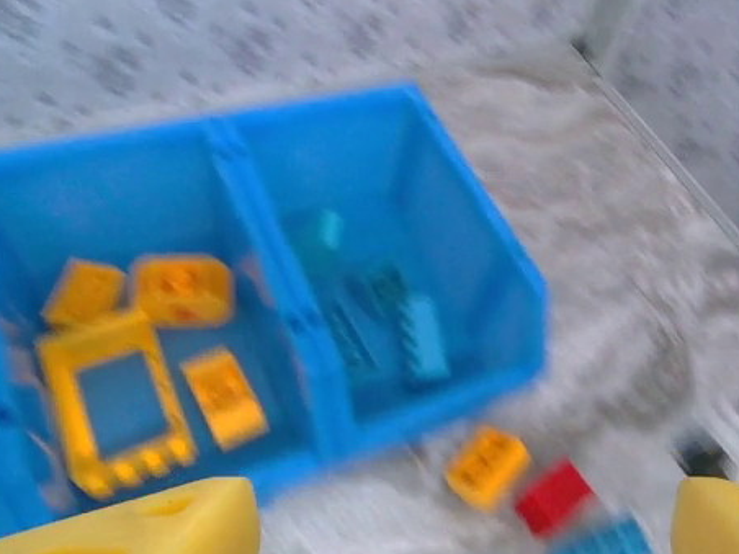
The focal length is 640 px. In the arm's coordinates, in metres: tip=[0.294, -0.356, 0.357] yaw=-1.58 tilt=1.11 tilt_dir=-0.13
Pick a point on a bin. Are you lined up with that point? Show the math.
Bin: at (317, 110)
Spot straight below the gripper: below the image
Offset right in the image ≈ -0.053 m
Offset up in the image ≈ 0.342 m
Image right, in the arm's axes = (cos(yaw), sin(yaw)) = (cos(-1.58), sin(-1.58)) = (-0.009, -1.000)
Image up, in the arm's axes = (-sin(yaw), cos(yaw)) = (1.000, -0.009)
Move = offset right × image right + offset up × image up = -0.053 × (-0.009, -1.000) + 0.342 × (1.000, -0.009) = (0.342, 0.050) m
Target = tip + move = (0.294, -0.356) + (0.342, 0.050) = (0.636, -0.306) m
Length of the move = √(0.342² + 0.050²) = 0.346 m
Lined up (within 0.02 m)? 0.346 ≥ 0.02, so no
